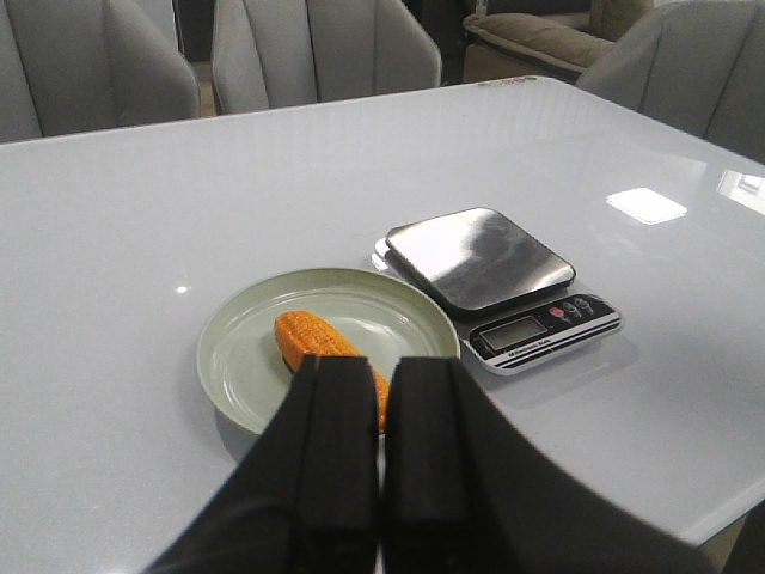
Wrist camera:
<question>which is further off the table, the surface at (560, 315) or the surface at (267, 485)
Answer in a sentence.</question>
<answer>The surface at (267, 485) is higher.</answer>
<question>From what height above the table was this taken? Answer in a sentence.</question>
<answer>The camera is at 13.1 in.</answer>
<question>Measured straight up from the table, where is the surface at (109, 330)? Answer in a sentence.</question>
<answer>It's 0.0 in up.</answer>
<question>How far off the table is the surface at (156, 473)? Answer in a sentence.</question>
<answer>Its height is 0.0 in.</answer>
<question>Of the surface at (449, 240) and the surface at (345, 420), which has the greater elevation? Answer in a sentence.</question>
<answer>The surface at (345, 420) is higher.</answer>
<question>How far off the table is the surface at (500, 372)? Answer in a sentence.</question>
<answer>It's 0.8 in up.</answer>
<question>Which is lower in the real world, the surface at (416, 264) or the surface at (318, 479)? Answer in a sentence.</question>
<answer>The surface at (416, 264) is lower.</answer>
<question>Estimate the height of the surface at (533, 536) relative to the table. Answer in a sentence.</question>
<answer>Its height is 10.8 in.</answer>
